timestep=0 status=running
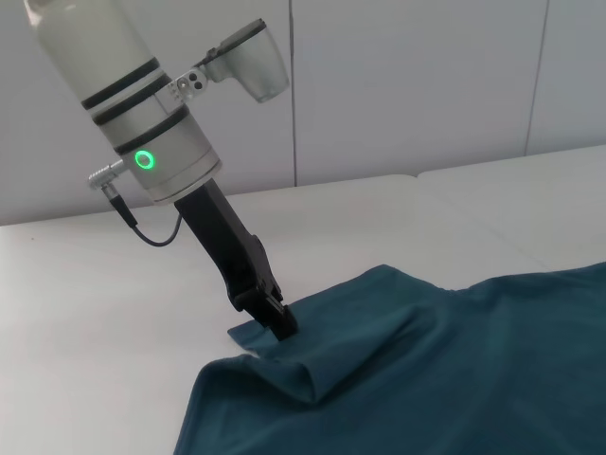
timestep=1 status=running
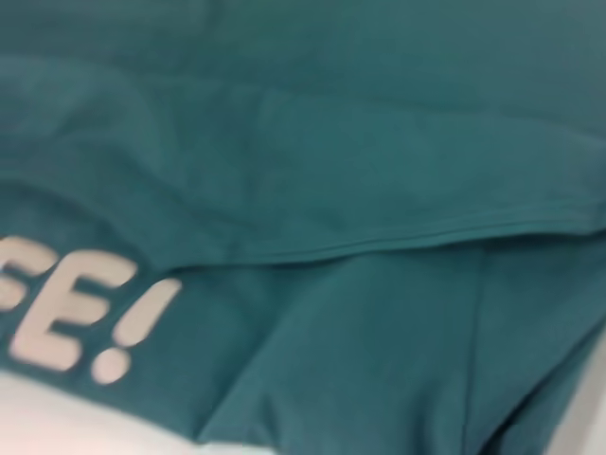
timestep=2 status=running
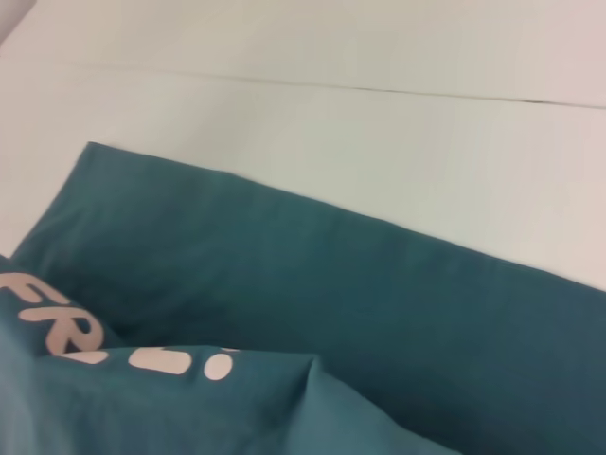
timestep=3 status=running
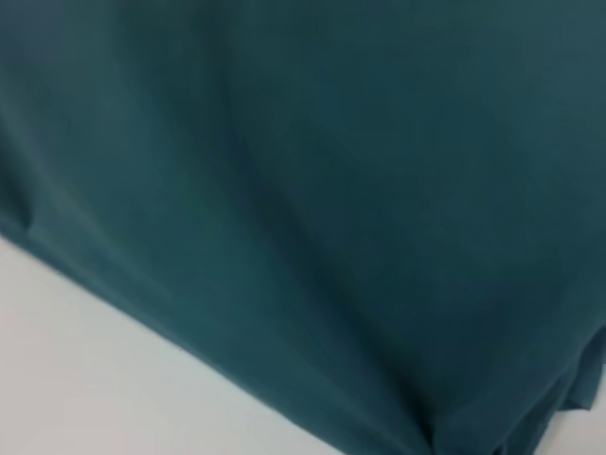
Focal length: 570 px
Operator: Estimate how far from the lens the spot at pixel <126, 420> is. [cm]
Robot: 22.7 centimetres.
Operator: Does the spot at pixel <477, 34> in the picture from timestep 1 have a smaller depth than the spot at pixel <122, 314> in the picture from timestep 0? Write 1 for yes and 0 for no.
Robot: 1
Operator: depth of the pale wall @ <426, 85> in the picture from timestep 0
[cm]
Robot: 83.4 centimetres.
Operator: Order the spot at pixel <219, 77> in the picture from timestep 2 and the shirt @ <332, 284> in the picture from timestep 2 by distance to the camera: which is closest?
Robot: The shirt @ <332, 284> in the picture from timestep 2.
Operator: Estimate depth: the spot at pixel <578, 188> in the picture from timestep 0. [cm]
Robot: 80.1 centimetres.
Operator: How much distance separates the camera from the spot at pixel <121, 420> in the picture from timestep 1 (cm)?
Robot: 22.8 centimetres.
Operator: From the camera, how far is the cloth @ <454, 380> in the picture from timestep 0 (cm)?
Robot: 44.6 centimetres.
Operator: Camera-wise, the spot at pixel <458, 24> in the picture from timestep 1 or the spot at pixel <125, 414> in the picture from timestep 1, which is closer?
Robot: The spot at pixel <125, 414> in the picture from timestep 1.
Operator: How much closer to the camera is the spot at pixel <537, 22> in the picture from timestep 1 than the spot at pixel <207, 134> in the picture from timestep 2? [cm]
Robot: 22.4 centimetres.
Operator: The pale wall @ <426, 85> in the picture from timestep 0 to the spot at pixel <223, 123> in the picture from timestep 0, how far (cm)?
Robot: 29.9 centimetres.
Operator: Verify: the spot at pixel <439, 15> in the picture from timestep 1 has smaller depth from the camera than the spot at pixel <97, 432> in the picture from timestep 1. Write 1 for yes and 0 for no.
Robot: 0
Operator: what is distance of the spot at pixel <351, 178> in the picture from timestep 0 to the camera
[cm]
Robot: 87.4 centimetres.
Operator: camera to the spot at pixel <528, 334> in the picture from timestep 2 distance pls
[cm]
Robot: 30.9 centimetres.
